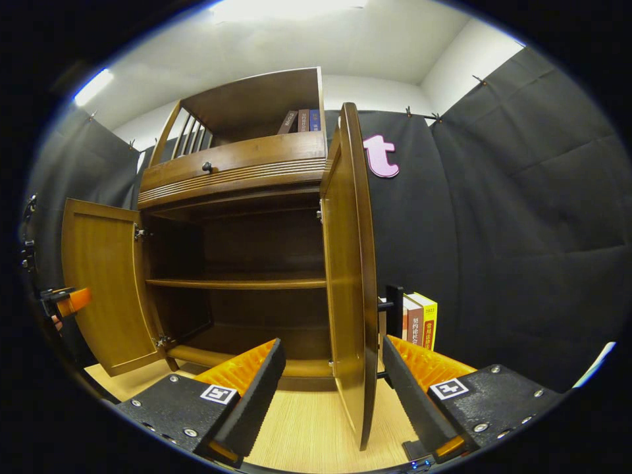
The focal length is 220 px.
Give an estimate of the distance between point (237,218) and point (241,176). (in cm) Roughly 40.2 cm in a straight line.
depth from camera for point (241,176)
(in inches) About 18.1 in from the camera.
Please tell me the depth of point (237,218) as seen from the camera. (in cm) 82.5 cm, roughly.
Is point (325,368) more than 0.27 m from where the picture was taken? yes
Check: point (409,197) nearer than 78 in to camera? yes
